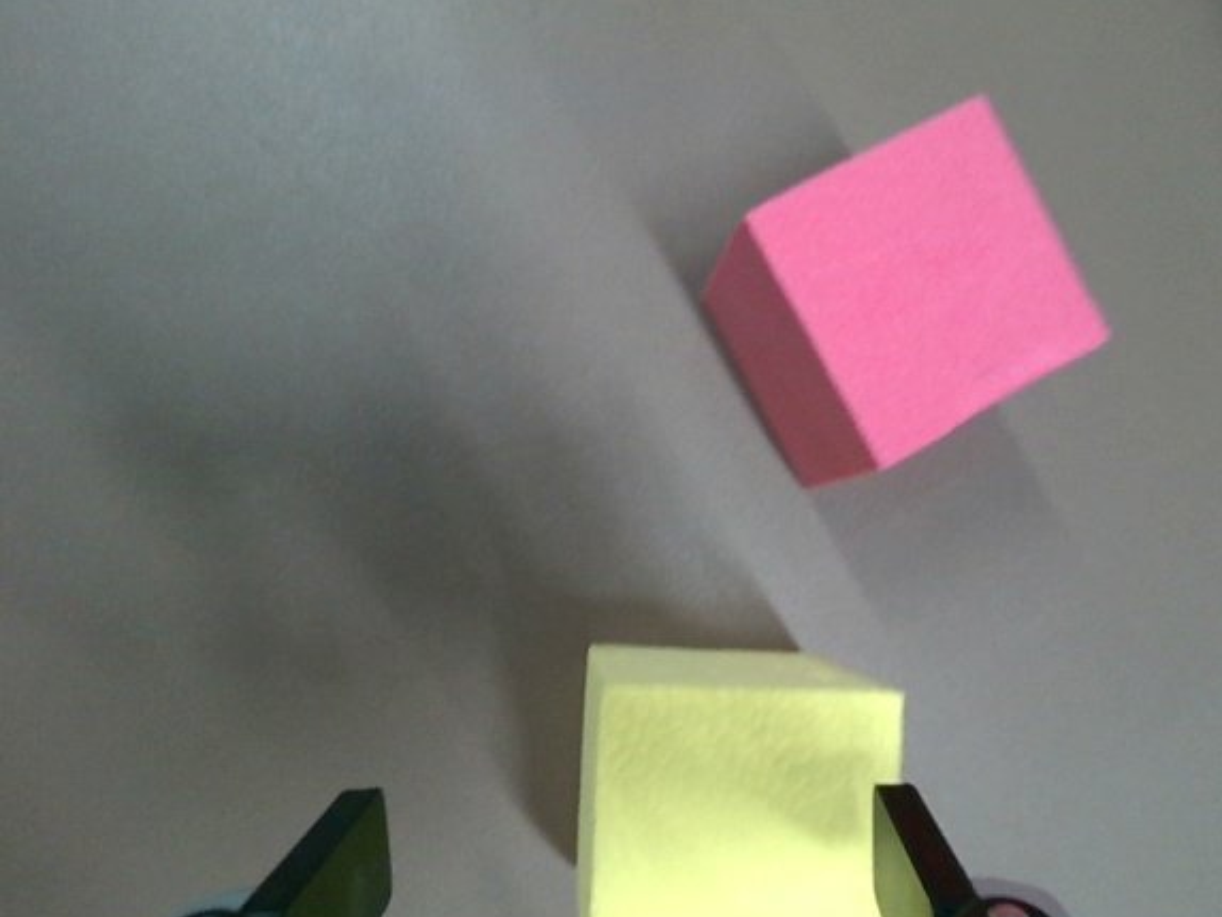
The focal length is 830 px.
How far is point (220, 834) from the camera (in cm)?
19.8
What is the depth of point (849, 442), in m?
0.174
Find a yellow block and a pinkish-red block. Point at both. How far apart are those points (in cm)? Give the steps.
Yellow block: at (732, 762), depth ≈ 15.3 cm
Pinkish-red block: at (903, 291), depth ≈ 16.8 cm
Offset in the image plane ≈ 9.8 cm
Depth offset = 16.8 - 15.3 = 1.5 cm
Distance = √(offset in the image plane² + depth offset²) = √(9.8² + 1.5²) = 9.9 cm
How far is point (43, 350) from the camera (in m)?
0.198
